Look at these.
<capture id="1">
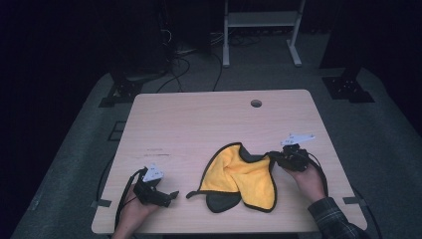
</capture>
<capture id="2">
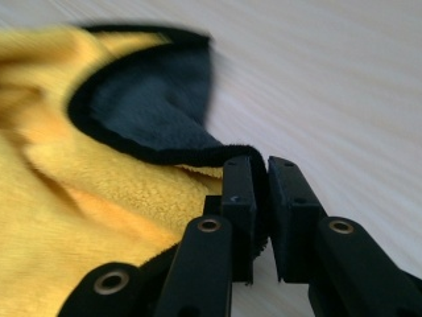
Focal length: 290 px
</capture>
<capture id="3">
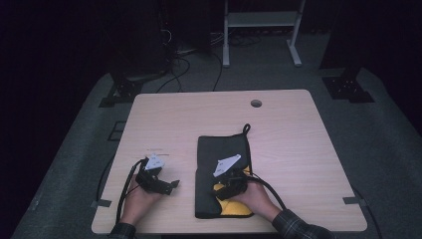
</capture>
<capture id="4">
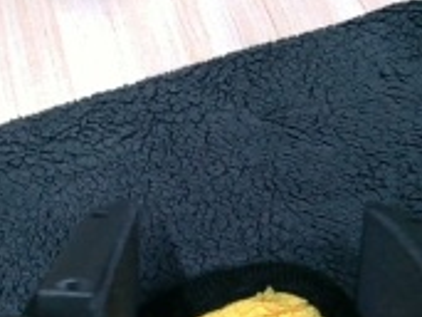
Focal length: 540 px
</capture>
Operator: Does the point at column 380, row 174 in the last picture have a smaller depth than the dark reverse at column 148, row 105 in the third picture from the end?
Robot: Yep
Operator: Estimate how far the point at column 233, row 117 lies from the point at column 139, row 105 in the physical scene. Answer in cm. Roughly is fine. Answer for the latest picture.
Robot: 2
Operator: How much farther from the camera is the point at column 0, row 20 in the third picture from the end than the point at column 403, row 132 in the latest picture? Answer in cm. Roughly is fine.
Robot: 12
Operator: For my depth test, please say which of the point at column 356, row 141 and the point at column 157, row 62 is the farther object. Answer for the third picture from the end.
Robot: point at column 157, row 62
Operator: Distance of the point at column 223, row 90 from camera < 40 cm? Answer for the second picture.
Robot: Yep
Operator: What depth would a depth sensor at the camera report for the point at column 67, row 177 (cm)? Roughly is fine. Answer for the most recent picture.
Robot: 12
